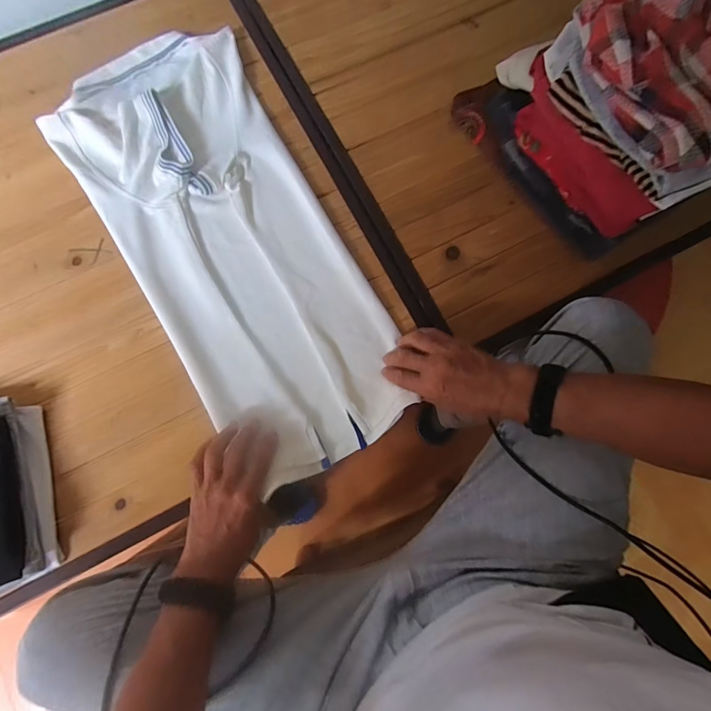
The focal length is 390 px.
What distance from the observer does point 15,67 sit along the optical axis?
59.4 cm

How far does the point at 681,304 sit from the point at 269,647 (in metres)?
1.408

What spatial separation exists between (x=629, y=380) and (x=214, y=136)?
621mm

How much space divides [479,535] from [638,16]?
21.53 inches

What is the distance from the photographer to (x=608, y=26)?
1.155 ft

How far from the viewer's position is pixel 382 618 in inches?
14.97

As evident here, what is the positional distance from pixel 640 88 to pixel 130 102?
25.04 inches

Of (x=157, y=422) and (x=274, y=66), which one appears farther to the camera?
(x=274, y=66)

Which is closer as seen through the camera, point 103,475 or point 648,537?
point 103,475

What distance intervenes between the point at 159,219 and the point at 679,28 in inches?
24.37

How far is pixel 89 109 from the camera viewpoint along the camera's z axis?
57.3 centimetres

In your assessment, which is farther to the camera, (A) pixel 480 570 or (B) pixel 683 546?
(B) pixel 683 546

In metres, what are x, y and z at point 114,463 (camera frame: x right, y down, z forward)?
(-0.305, 0.138, 0.491)

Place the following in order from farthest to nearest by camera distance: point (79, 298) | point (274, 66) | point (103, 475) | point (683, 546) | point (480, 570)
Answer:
point (683, 546) → point (274, 66) → point (79, 298) → point (103, 475) → point (480, 570)

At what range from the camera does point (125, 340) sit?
1.733 ft

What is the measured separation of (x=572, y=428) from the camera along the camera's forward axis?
0.378 metres

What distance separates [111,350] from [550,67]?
63.1 centimetres

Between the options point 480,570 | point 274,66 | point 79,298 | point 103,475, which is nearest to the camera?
point 480,570

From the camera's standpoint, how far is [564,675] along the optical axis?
23.6 centimetres

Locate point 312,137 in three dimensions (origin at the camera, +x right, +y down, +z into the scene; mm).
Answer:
(-65, -330, 587)

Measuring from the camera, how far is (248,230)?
547 mm

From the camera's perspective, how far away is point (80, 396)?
0.505 m

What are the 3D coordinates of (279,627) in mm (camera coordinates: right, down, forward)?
(-85, 307, 436)
